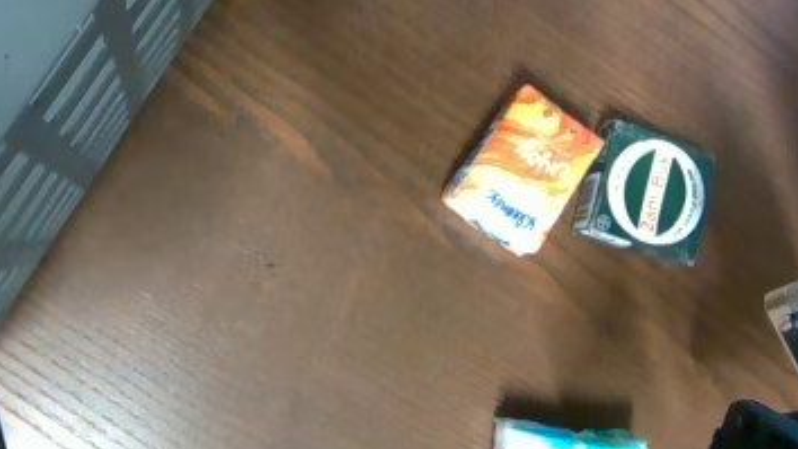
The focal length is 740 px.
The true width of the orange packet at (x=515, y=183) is 5.3 cm.
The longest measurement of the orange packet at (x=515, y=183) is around 7.5 cm.
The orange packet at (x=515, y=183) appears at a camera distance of 36.9 cm.
